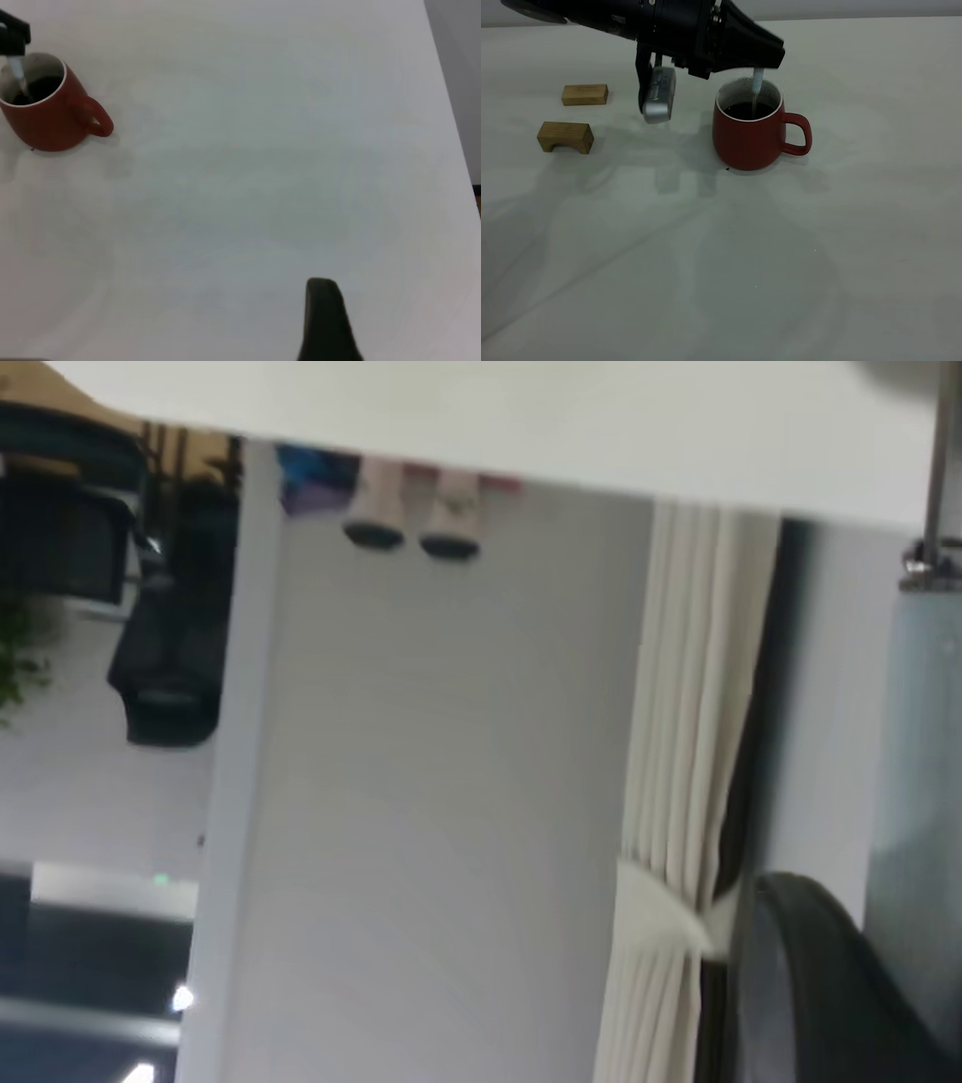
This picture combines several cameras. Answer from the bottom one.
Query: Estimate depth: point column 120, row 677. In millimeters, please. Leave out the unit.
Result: 3039
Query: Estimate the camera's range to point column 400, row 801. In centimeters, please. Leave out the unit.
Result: 135.0
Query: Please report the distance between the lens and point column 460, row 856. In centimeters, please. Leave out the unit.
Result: 133.5
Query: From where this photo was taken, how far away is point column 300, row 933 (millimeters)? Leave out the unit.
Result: 1349
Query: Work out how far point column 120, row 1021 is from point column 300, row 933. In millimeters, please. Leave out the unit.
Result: 2647
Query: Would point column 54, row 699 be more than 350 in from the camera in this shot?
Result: nope
